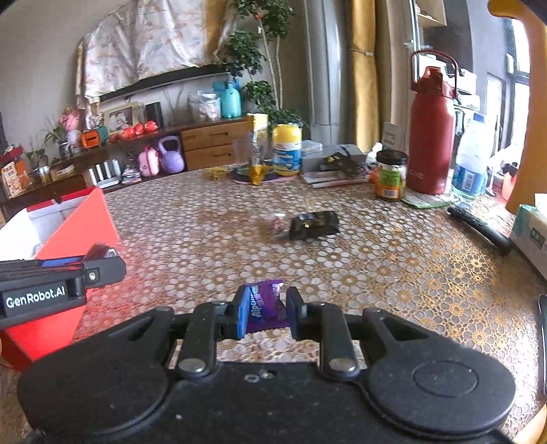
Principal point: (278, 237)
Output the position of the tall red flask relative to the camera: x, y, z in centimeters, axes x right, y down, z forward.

(30.7, -22.9, 37.5)

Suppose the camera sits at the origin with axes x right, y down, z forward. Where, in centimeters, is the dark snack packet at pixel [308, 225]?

(5.1, -1.1, 34.3)

